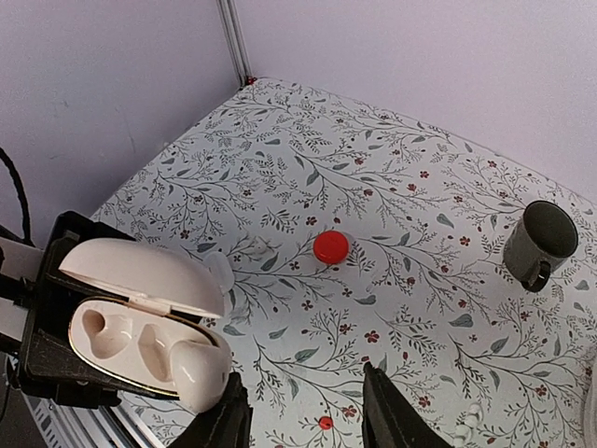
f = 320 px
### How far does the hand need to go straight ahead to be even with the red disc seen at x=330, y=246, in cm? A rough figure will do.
The red disc seen at x=330, y=246 is 32 cm ahead.

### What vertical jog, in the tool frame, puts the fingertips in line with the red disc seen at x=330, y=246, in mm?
Move 128 mm down.

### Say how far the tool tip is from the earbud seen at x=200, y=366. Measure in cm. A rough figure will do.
It measures 4 cm.

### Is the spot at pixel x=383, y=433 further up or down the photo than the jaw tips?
The spot at pixel x=383, y=433 is further down in the photo.

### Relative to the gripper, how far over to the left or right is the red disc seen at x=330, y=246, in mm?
Estimate: 43 mm to the right.

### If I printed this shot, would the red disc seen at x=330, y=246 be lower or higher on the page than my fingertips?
In the shot, the red disc seen at x=330, y=246 appears higher than the fingertips.

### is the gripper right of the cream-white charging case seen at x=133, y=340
Yep.

